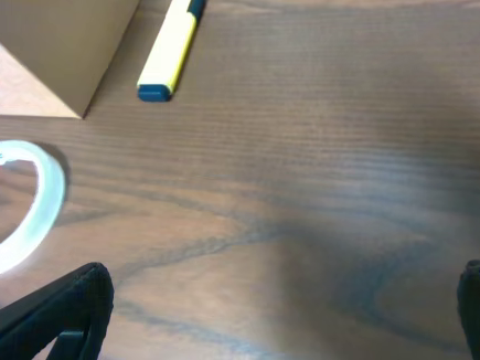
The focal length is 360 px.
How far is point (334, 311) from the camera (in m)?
0.18
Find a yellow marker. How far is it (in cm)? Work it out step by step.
Position in the image: (160, 71)
Edges: (156, 36), (188, 50)
Apparent size = sqrt((188 - 156)^2 + (50 - 36)^2) = 35 px
True size ≈ 2.8 cm
Distance = focal length * true size / apparent size = 360 * 2.8 / 35 = 28.8 cm
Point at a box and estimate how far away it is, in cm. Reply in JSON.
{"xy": [31, 18], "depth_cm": 20.7}
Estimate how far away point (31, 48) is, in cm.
21.0
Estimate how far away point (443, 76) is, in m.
0.24
